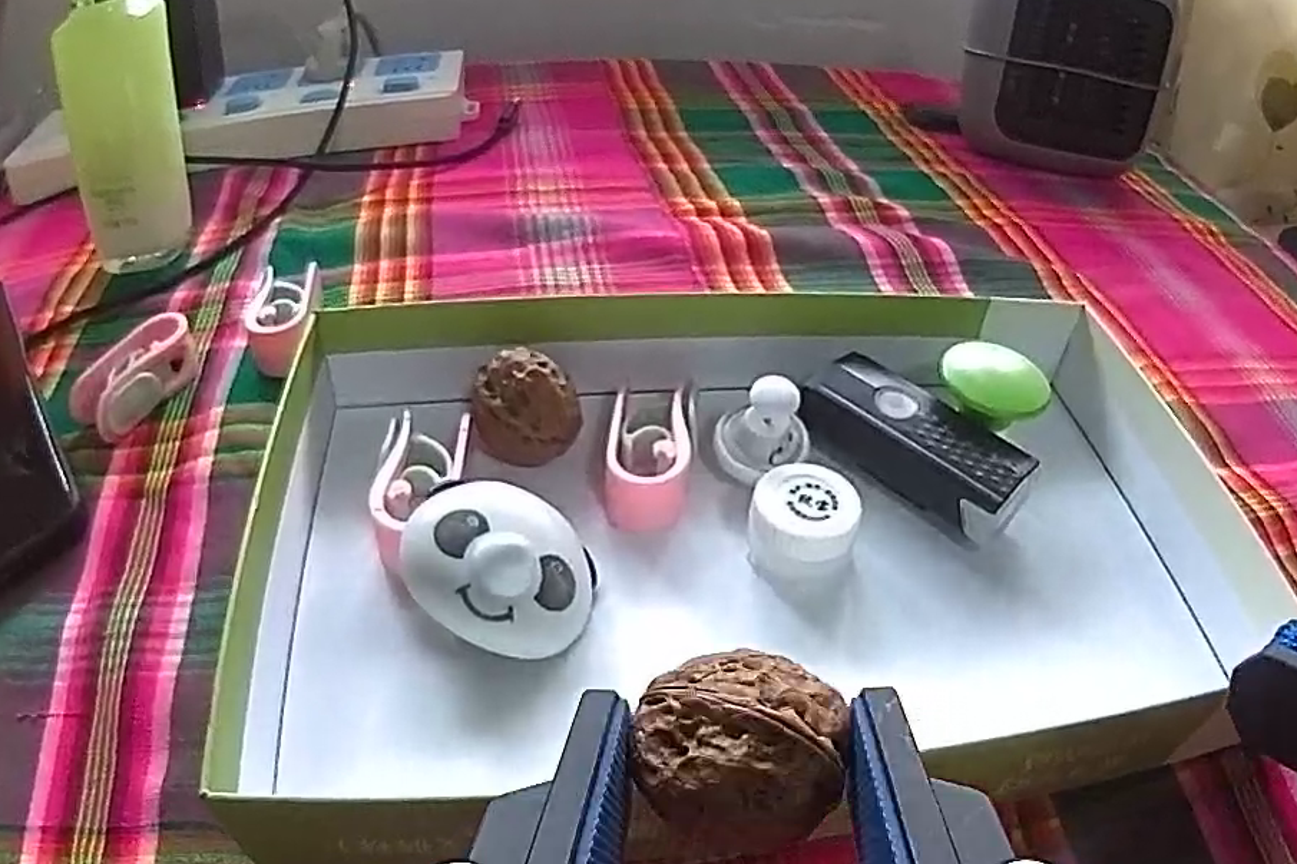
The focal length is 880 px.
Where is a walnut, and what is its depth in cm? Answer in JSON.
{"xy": [743, 744], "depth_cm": 10.7}
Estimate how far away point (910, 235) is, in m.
0.352
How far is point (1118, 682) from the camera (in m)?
0.207
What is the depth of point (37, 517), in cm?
18.8
